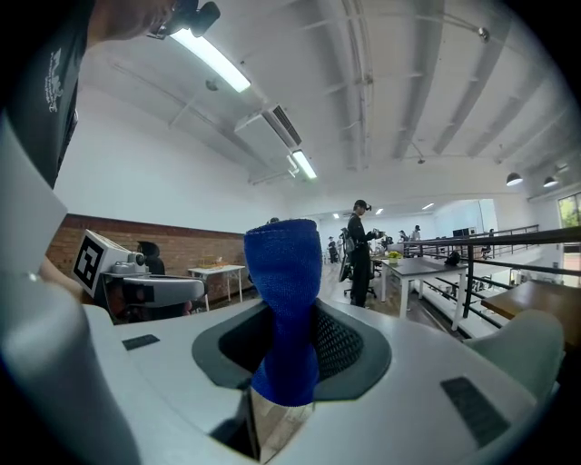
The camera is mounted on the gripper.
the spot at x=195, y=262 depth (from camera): 2.09 metres.
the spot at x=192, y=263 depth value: 2.02 metres.
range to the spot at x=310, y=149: 3.07 metres.
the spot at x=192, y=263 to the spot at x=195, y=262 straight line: 0.07 metres.
